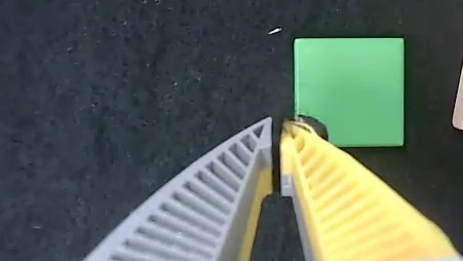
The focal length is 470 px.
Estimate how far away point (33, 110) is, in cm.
16.0
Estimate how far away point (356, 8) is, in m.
0.158
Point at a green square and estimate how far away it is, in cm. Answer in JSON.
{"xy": [347, 78], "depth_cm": 14.9}
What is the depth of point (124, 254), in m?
0.083
